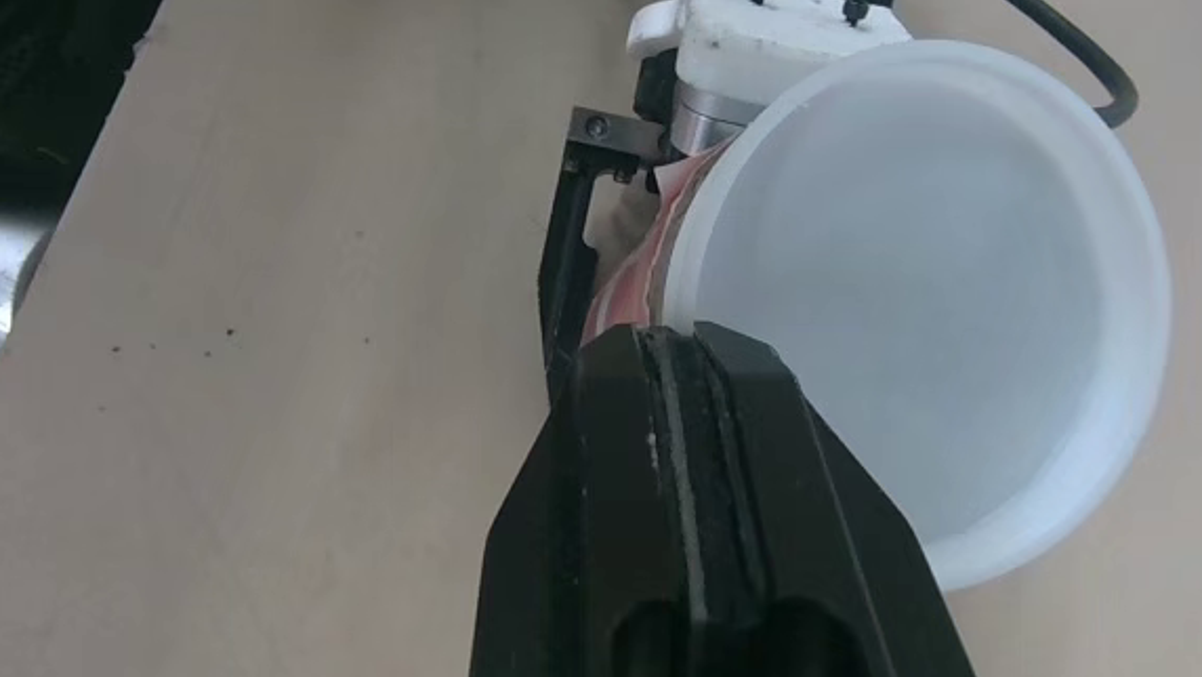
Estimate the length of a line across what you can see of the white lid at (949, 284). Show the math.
Actual size ≈ 6.8 cm
Endpoints: (767, 107), (1129, 459)
Apparent size = √((1129 - 767)² + (459 - 107)²) = 505 px
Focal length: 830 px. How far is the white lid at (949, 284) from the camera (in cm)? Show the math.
Distance = focal length · actual size / apparent size = 830 · 6.8 / 505 = 11.2 cm
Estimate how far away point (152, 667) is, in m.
0.23
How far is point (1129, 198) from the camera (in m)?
0.11
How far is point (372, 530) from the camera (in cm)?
23.8
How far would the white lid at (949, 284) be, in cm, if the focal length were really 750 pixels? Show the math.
Distance = focal length · actual size / apparent size = 750 · 6.8 / 505 = 10.1 cm
